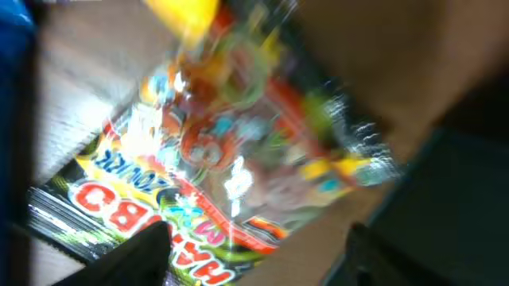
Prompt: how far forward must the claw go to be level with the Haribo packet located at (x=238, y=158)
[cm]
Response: 3 cm

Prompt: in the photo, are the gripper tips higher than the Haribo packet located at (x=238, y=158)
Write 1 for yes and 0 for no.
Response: 0

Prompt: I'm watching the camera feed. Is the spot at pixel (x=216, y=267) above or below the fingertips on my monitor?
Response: below

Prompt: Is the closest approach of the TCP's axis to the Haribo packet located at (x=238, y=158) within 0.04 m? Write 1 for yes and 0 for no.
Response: 1

